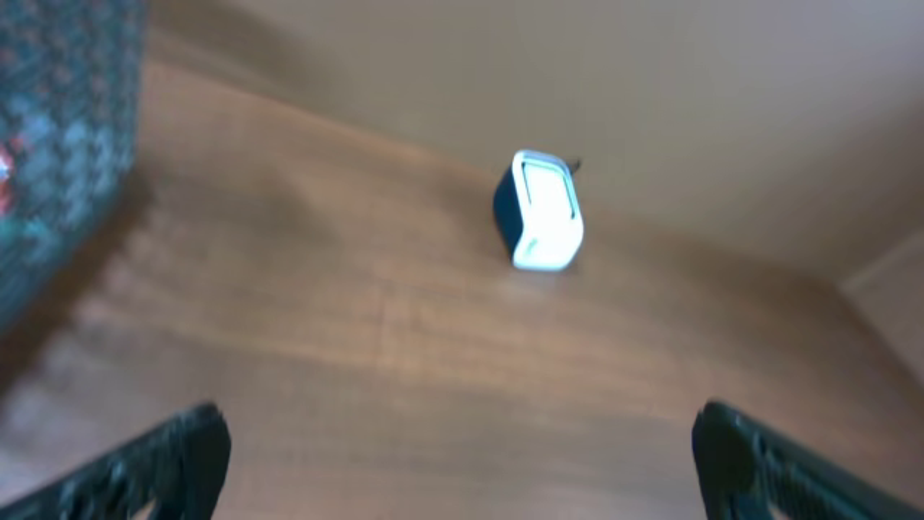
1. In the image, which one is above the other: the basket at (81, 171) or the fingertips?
The basket at (81, 171) appears above the fingertips in the image.
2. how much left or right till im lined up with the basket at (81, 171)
24.7 centimetres to the left, more or less.
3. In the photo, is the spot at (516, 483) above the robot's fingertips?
No.
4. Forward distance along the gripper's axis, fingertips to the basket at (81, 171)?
22.3 centimetres.
